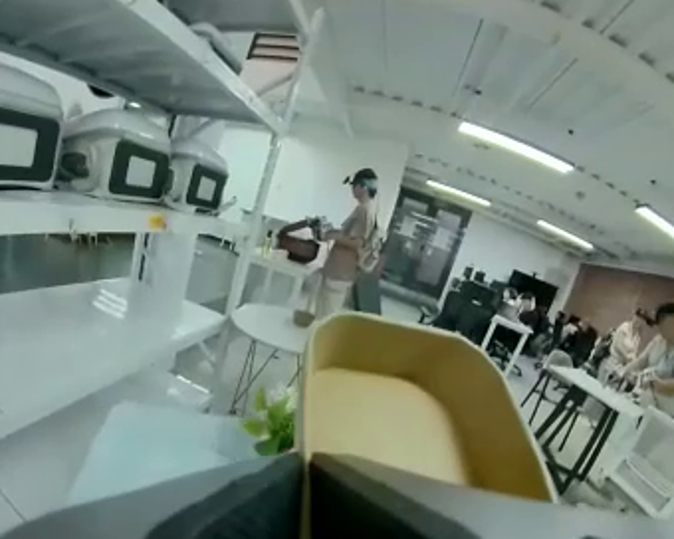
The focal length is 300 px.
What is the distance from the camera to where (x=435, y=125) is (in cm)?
356.8

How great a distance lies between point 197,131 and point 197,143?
14.74 inches

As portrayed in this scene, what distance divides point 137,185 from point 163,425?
0.66m

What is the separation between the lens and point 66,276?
2044 mm

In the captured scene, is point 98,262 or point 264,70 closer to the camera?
point 98,262

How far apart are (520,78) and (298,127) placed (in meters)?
3.47

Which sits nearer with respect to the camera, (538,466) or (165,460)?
(538,466)

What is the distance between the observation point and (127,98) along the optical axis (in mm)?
958

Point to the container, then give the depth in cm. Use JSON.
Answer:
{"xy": [397, 419], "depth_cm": 14.2}

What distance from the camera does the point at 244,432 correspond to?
552mm

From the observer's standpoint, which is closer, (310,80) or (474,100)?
(474,100)

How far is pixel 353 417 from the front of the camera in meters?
0.14

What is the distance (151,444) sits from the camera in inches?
16.45

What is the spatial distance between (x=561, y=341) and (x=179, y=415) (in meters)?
6.34

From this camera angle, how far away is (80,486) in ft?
0.90

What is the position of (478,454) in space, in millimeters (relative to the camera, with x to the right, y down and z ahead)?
(78, 96, 135)

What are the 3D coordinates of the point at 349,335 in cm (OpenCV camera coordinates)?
(0.7, 3.3, 14.9)

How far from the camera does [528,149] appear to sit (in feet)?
8.64
